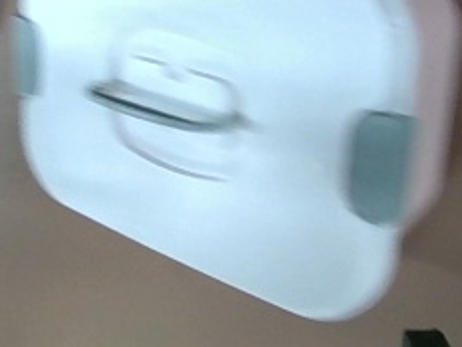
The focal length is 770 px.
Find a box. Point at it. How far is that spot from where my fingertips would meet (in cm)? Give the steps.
Where the fingertips would meet: pixel (176, 346), depth ≈ 16.4 cm
Box: pixel (223, 163), depth ≈ 50.0 cm
Forward = object depth − fingertip depth = 50.0 − 16.4 = 33.6 cm
Right of the fingertips ≈ 0.8 cm
Down from the fingertips ≈ 0.3 cm
Distance = √(forward² + right² + down²) = √(33.6² + 0.8² + 0.3²) = 33.6 cm
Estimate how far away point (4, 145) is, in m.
0.922
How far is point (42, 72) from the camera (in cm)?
59.2
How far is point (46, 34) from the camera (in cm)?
58.4
